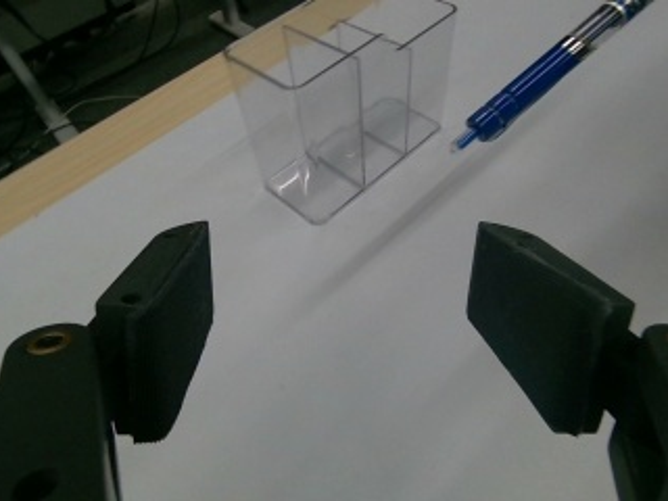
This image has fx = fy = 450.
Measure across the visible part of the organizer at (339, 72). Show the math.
Real span ~ 13.1 cm
Opposite edges: (249, 132), (445, 73)
Span in pixels = sqrt((445 - 249)**2 + (132 - 73)**2) = 205 px
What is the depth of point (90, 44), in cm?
187.3
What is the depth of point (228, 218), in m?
0.31
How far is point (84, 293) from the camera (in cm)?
28.6
